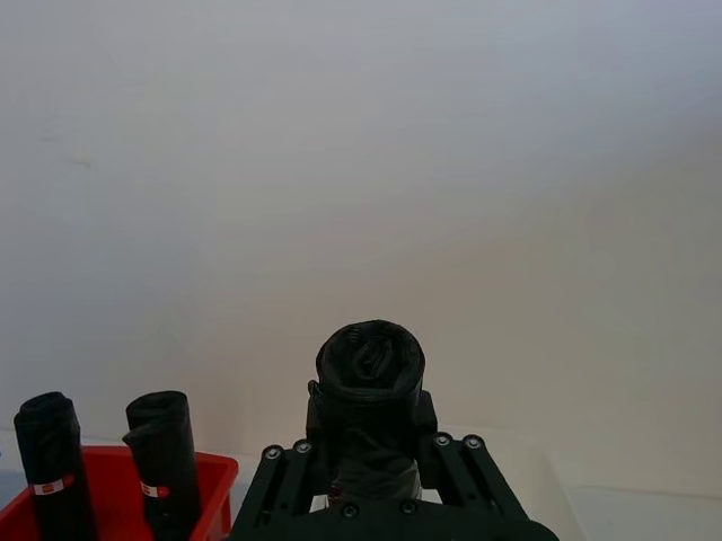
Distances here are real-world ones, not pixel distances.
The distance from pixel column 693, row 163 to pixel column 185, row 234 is 50.6 cm.
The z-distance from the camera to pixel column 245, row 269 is 48.5 cm.
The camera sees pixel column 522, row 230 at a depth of 44.1 cm.
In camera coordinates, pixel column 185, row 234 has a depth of 48.1 cm.
